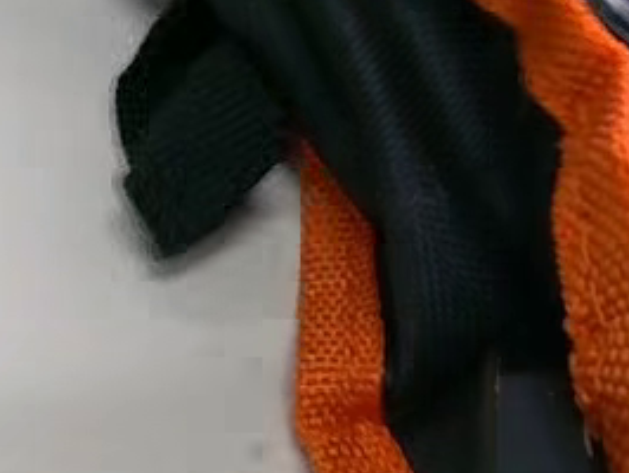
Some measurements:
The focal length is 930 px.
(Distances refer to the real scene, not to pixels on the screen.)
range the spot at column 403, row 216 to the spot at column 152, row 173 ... 1.2 in
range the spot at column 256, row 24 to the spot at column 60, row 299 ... 1.6 in
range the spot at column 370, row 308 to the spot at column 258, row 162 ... 0.9 in
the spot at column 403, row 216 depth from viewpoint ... 4.2 in
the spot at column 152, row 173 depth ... 4.6 in
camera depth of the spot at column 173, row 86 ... 4.9 in
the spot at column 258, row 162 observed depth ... 4.7 in
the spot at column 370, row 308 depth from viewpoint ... 4.4 in
